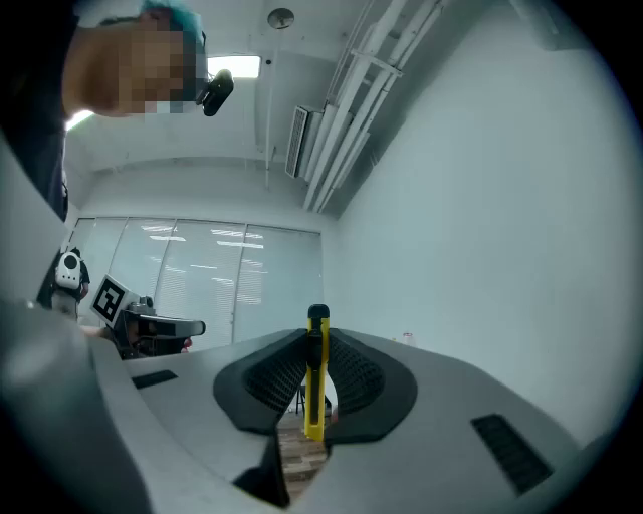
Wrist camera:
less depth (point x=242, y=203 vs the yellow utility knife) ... the yellow utility knife
